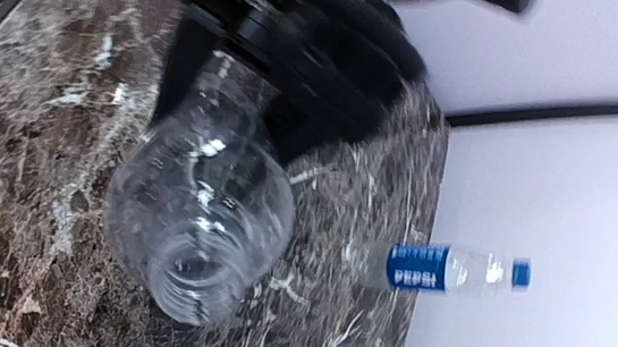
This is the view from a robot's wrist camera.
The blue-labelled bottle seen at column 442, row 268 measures 52 millimeters across.
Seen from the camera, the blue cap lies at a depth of 373 millimeters.
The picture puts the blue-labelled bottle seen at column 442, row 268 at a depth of 418 millimeters.
